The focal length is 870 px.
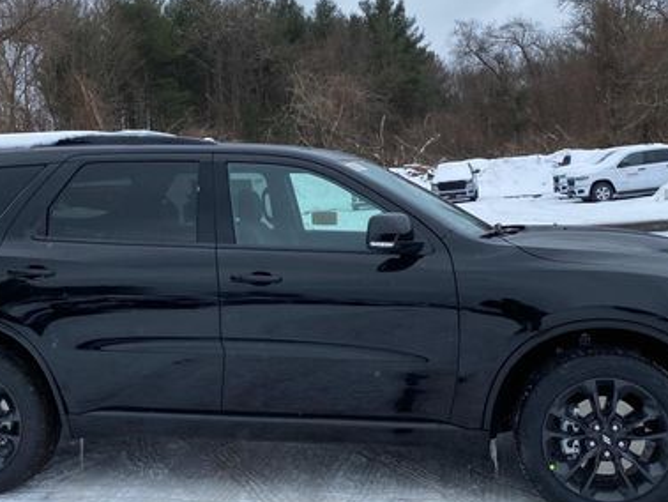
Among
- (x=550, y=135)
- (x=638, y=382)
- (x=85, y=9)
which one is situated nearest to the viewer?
(x=638, y=382)

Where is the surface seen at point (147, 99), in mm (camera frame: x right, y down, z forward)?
(-10761, -8717, 50089)

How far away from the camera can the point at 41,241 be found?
4305mm

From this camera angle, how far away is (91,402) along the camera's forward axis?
14.0 feet

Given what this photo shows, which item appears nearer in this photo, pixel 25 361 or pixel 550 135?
pixel 25 361

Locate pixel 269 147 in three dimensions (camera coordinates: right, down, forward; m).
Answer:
(-0.33, -0.52, 4.40)

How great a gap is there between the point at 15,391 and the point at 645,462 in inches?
118

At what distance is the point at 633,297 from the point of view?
3865 mm

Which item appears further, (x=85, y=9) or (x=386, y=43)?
(x=386, y=43)

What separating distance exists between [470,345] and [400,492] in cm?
89

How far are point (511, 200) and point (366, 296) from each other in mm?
28960

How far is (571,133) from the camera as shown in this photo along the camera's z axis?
169 feet

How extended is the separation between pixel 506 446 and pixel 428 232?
1.57 meters

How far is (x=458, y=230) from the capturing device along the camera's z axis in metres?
4.16

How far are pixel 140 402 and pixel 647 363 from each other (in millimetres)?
2364

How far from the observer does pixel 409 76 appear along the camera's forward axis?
5827 cm

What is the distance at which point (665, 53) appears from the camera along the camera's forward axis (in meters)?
45.6

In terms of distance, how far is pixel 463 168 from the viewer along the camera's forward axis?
30582mm

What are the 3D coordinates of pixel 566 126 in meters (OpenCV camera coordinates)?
(14.14, -7.59, 53.49)

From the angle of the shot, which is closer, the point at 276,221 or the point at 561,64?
the point at 276,221

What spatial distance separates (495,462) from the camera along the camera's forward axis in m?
4.51

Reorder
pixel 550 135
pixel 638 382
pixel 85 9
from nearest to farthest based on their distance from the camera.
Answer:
pixel 638 382, pixel 85 9, pixel 550 135

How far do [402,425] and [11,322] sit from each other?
6.42 ft
